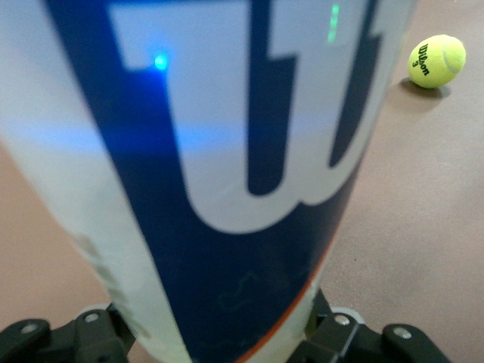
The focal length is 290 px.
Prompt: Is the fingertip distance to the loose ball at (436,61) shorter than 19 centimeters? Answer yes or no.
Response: No.

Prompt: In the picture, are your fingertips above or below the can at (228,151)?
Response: Below.

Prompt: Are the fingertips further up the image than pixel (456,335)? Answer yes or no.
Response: Yes.

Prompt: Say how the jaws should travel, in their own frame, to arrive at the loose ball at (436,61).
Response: 0.278 meters right, 0.212 meters up and 0.261 meters forward.

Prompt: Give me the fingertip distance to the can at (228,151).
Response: 0.112 meters.

